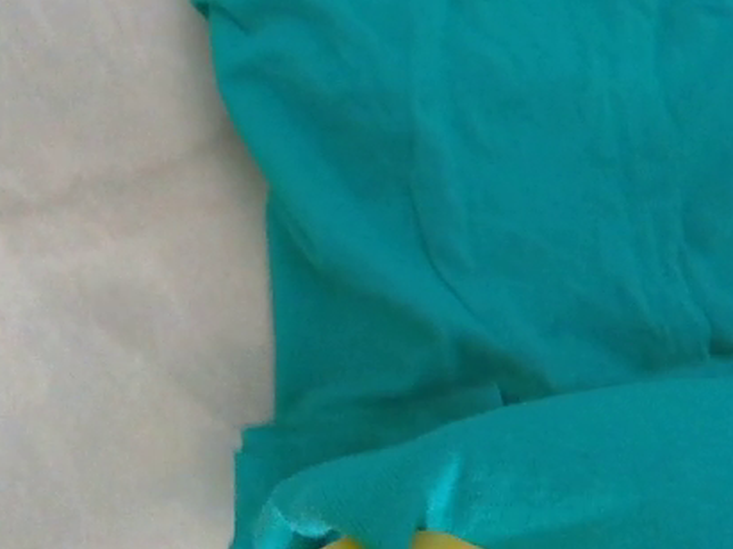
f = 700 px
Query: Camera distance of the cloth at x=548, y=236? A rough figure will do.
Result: 26 cm.
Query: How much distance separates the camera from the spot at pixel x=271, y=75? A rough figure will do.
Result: 23 cm.
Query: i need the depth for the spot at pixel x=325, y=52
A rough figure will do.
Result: 23 cm.
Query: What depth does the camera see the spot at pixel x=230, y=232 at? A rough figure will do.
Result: 22 cm.
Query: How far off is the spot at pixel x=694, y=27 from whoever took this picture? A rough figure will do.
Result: 29 cm.
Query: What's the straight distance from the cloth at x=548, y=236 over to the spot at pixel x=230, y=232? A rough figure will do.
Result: 12 cm.
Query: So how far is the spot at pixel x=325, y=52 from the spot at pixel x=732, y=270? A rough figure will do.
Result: 19 cm.
